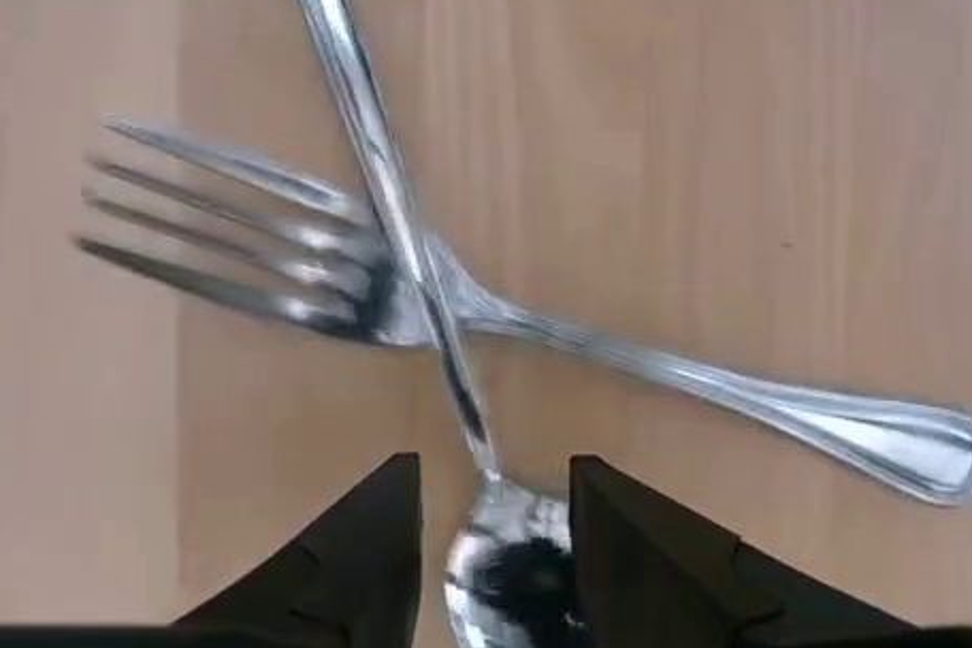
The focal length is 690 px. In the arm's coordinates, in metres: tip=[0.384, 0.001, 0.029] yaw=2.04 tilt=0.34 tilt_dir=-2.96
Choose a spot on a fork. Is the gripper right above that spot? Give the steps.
Fork: pixel (653, 369)
Where the gripper would land: (482, 458)
Offset right in the image ~ 0.035 m
Offset up in the image ~ 0.017 m
Image right, in the arm's axes = (cos(yaw), sin(yaw)) = (cos(2.04), sin(2.04)) = (-0.452, 0.892)
Image up, in the arm's axes = (-sin(yaw), cos(yaw)) = (-0.892, -0.452)
Move = offset right * image right + offset up * image up = 0.035 * (-0.452, 0.892) + 0.017 * (-0.892, -0.452) = (-0.031, 0.024) m
Target = tip + move = (0.384, 0.001) + (-0.031, 0.024) = (0.353, 0.025) m
Distance to move = sqrt((-0.031)**2 + 0.024**2) = 0.039 m
Lined up (within 0.02 m)? 0.039 >= 0.02, so no
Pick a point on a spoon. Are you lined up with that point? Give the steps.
Spoon: pixel (508, 593)
Where the gripper would land: (482, 458)
Offset right in the image ~ 0.004 m
Offset up in the image ~ -0.026 m
Image right, in the arm's axes = (cos(yaw), sin(yaw)) = (cos(2.04), sin(2.04)) = (-0.452, 0.892)
Image up, in the arm's axes = (-sin(yaw), cos(yaw)) = (-0.892, -0.452)
Move = offset right * image right + offset up * image up = 0.004 * (-0.452, 0.892) + (-0.026) * (-0.892, -0.452) = (0.021, 0.015) m
Target = tip + move = (0.384, 0.001) + (0.021, 0.015) = (0.405, 0.016) m
Distance to move = sqrt(0.021**2 + 0.015**2) = 0.026 m
Lined up (within 0.02 m)? 0.026 >= 0.02, so no
